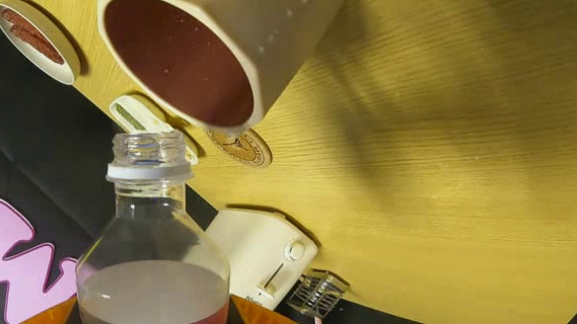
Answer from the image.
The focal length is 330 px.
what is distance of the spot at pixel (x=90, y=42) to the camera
14.8 inches
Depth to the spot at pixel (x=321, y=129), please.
12.2 inches
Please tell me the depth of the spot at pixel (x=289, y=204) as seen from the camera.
19.0 inches
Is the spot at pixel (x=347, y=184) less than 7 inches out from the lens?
no
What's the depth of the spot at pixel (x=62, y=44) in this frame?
14.7 inches
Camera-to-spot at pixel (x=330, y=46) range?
8.8 inches
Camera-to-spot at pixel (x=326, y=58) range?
9.3 inches
